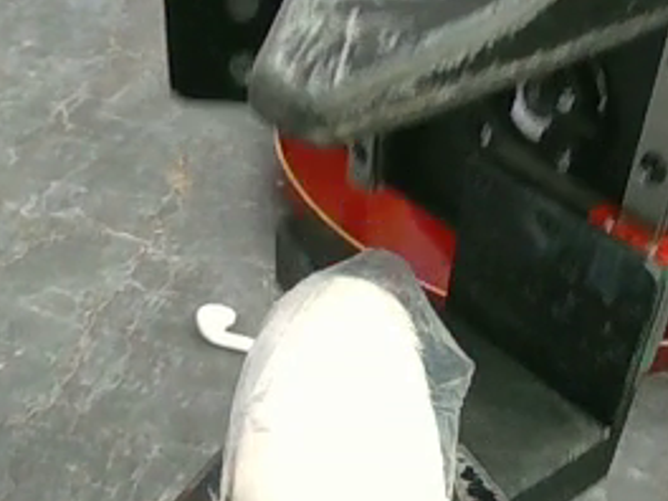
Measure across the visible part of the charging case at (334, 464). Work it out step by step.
Physical size ≈ 2.5 cm
Endpoints: (226, 448), (451, 483)
Size in pixels = √((451 − 226)² + (483 − 448)²) = 228 px
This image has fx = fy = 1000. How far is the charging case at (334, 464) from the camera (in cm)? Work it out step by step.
Depth = focal length × physical size / size in pixels = 1000 × 2.5 / 228 = 11.0 cm
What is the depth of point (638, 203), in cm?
18.0
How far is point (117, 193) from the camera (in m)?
0.502
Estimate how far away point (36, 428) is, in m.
0.374
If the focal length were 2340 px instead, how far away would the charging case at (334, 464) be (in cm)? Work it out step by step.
Depth = focal length × physical size / size in pixels = 2340 × 2.5 / 228 = 25.7 cm
